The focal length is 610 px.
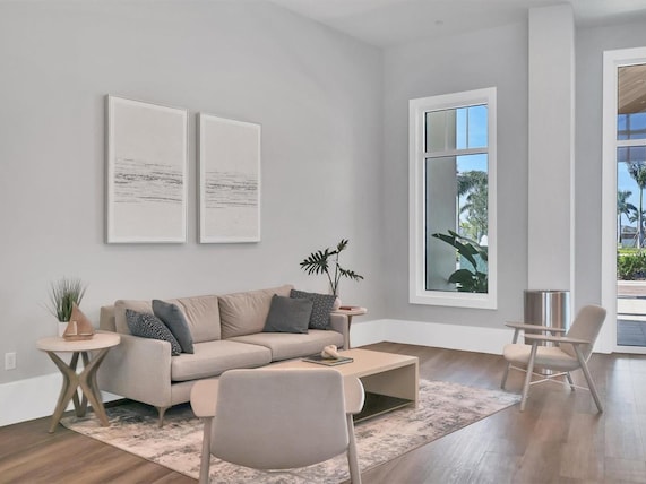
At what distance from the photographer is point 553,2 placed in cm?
606

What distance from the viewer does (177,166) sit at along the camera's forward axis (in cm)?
513

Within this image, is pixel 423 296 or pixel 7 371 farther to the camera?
pixel 423 296

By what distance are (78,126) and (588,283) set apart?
5.38 meters

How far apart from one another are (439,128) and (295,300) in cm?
310

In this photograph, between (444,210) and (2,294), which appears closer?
(2,294)

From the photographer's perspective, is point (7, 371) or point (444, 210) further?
point (444, 210)

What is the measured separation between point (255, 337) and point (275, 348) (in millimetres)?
326

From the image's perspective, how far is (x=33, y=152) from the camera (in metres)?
4.27

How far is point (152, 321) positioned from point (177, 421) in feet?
2.31

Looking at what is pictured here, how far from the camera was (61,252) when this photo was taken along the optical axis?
4.43 metres

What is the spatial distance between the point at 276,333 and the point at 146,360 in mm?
1502

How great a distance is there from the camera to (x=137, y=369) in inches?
164

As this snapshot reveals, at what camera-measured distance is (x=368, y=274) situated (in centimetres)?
739

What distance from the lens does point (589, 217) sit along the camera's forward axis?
21.8ft

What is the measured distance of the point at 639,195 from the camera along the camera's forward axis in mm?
6593

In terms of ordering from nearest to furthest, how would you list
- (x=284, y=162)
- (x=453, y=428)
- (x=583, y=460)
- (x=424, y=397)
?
(x=583, y=460) < (x=453, y=428) < (x=424, y=397) < (x=284, y=162)

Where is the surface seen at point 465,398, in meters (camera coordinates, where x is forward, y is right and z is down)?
(4.73, 1.12, 1.23)

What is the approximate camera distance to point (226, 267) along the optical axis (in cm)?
567

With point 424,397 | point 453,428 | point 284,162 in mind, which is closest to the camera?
point 453,428

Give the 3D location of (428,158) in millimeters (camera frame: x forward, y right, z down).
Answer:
(7410, 1291, -1020)

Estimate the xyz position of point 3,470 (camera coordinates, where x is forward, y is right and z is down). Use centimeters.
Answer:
(332, -173, 124)

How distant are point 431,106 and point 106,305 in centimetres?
447
